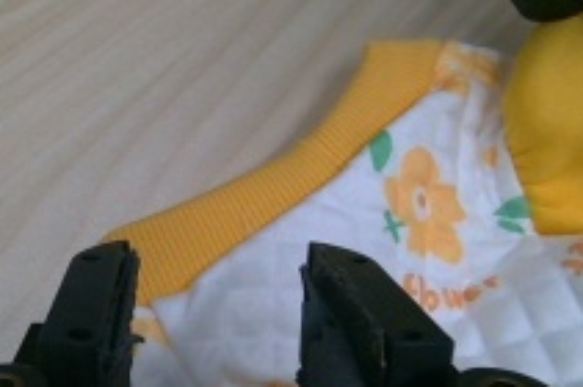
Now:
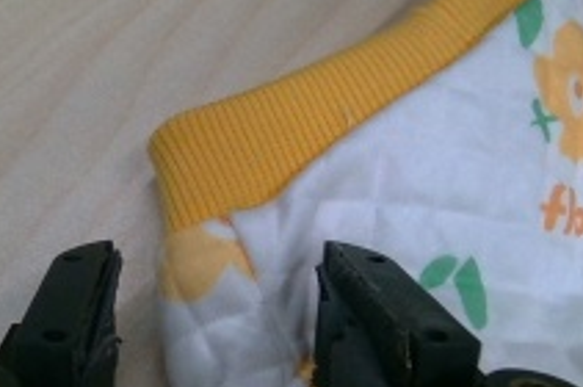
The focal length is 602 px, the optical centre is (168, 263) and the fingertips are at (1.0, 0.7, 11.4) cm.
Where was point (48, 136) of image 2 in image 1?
[16, 249]
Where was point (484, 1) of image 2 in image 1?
[349, 135]
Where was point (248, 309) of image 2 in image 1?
[166, 373]
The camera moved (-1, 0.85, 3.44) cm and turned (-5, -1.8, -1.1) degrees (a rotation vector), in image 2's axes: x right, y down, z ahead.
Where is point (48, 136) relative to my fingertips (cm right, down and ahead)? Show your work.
In image 1: (16, 249)
Lens distortion: small
Corrected for the turn = (16, 249) rotated by (5, 1.8, 1.1) degrees = (36, 194)
Shift in y = 194 - 136 = 58 px
Pixels from centre = 194 - 263 = -69 px
Depth = (focal length × move down - pixels from centre × move ahead) / shift = (602 × 0.85 - (-69) × 3.44) / 58 = (511.7 - (-237.36)) / 58 = 749.06 / 58 = 12.9 cm
Right of the camera = (x - centre x) × depth / focal length = (48 - 168) × 12.9 / 602 = -2.6 cm
Down from the camera = (y - centre y) × depth / focal length = (136 - 263) × 12.9 / 602 = -2.7 cm
From the fingertips = (right, down, depth) - fingertips = (-2.6, -2.7, 12.9) - (1.0, 0.7, 11.4) = (-3.6, -3.4, 1.5) cm
If I closed now, would that point be between the fingertips? no
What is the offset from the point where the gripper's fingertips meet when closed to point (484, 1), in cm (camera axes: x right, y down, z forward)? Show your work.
In image 1: (349, 135)
Lens distortion: small
Corrected for the turn = (349, 135) rotated by (5, 1.8, 1.1) degrees = (377, 81)
Shift in x = 377 - 484 = -107 px
Pixels from centre = 377 - 168 = 209 px
Depth = (focal length × move right - pixels from centre × move ahead) / shift = (602 × (-1) - 209 × 3.44) / (-107) = (-602 - 718.96) / (-107) = -1320.96 / (-107) = 12.3 cm
Right of the camera = (x - centre x) × depth / focal length = (484 - 168) × 12.3 / 602 = 6.5 cm
Down from the camera = (y - centre y) × depth / focal length = (1 - 263) × 12.3 / 602 = -5.4 cm
From the fingertips = (right, down, depth) - fingertips = (6.5, -5.4, 12.3) - (1.0, 0.7, 11.4) = (5.5, -6.1, 0.9) cm
If I closed now, would that point be between the fingertips? no
